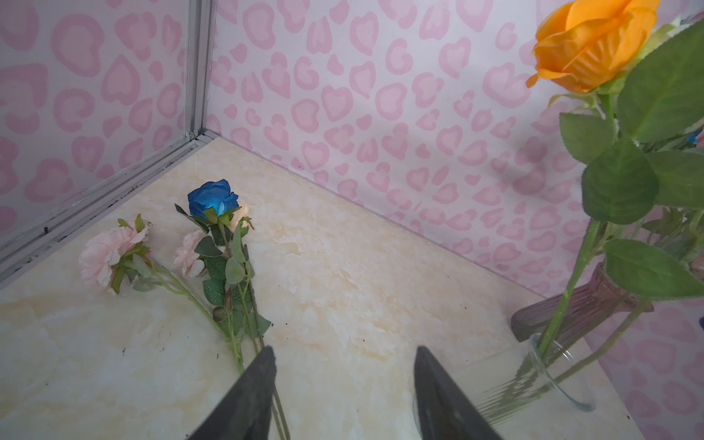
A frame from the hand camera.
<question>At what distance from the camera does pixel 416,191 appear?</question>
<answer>65.2 cm.</answer>
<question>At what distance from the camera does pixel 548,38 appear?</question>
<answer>16.3 cm.</answer>
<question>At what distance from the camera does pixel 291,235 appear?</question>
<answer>48.7 cm.</answer>
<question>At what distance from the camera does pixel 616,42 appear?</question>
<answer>14.2 cm.</answer>
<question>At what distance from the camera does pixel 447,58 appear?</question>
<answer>48.7 cm.</answer>
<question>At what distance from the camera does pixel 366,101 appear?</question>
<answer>54.7 cm.</answer>
